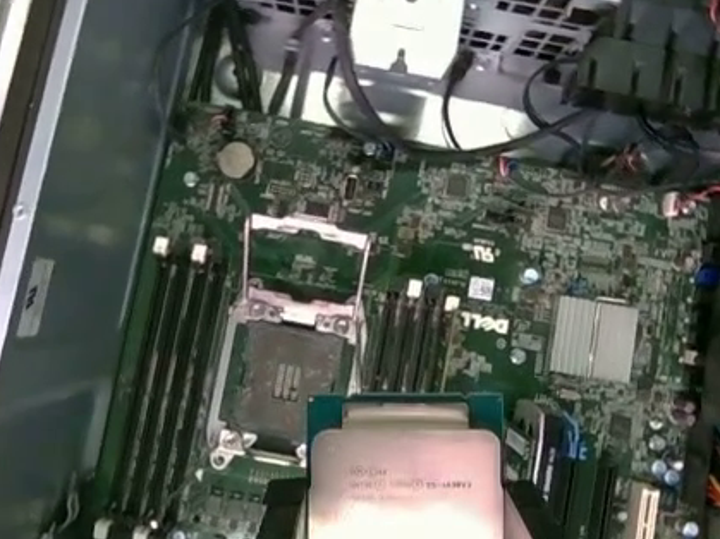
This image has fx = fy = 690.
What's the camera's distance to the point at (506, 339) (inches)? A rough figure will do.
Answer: It's about 15 inches away.
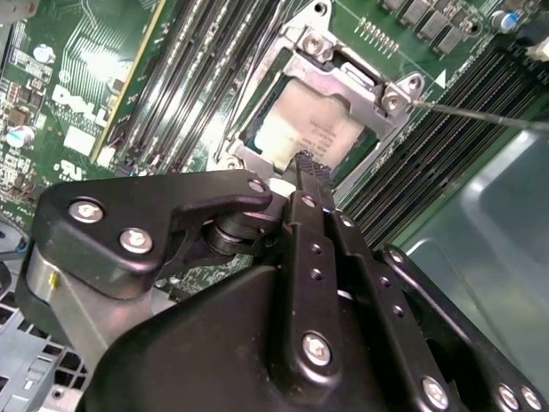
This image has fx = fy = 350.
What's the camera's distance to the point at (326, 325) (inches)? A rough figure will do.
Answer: It's about 3 inches away.
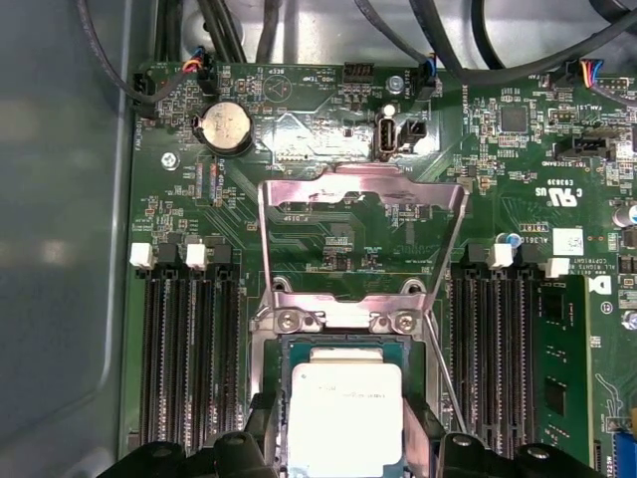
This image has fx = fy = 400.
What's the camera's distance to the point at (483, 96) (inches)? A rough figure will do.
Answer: It's about 7 inches away.
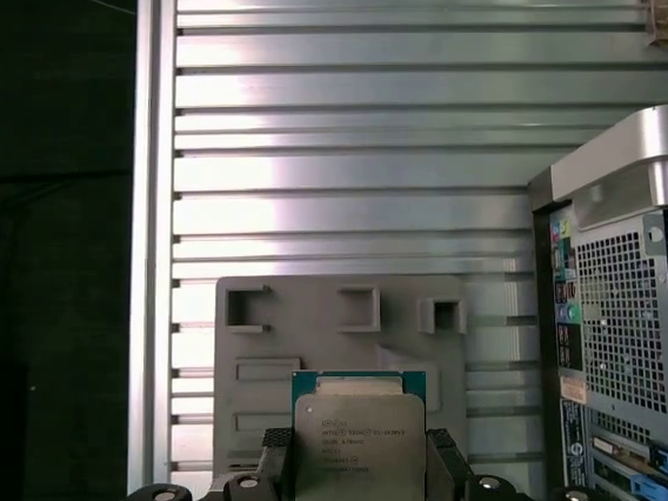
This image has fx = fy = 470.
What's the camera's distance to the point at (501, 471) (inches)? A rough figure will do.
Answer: It's about 16 inches away.
